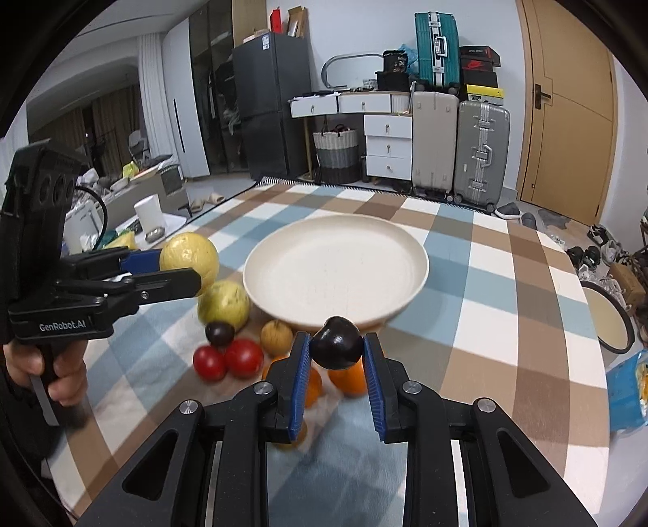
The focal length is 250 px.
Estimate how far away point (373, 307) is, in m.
0.244
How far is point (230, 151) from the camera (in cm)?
254.0
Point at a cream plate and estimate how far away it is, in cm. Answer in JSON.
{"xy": [405, 247], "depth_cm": 30.2}
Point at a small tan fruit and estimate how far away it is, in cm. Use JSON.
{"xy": [276, 337], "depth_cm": 19.7}
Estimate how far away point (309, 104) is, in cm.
161.1
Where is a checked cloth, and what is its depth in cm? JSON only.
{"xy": [506, 324], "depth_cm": 21.0}
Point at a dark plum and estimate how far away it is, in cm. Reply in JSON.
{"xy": [336, 343], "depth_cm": 11.6}
